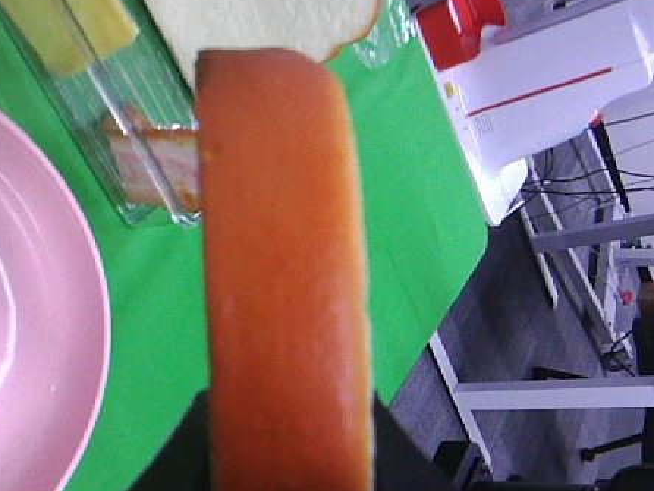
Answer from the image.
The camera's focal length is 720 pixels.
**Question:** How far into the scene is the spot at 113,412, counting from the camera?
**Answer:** 0.36 metres.

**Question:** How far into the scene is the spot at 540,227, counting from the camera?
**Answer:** 3.17 metres.

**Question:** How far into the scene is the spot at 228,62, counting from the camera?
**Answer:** 0.08 metres.

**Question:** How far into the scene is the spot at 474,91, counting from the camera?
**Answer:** 1.77 metres.

